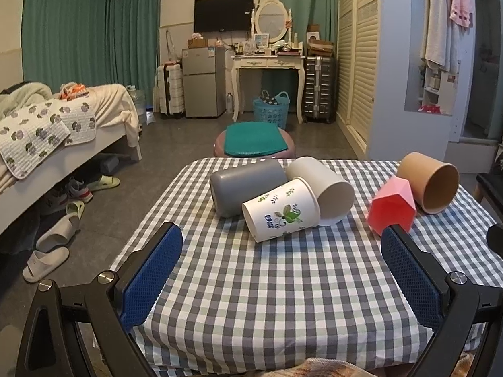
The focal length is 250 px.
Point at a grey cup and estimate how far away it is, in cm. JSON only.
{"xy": [234, 186], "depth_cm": 32.9}
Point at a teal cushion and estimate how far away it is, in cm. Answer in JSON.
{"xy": [246, 139], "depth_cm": 78.2}
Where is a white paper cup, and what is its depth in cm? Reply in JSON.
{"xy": [286, 209], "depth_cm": 29.1}
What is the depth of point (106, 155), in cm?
157.6
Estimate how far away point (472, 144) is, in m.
1.46
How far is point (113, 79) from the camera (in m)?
3.01
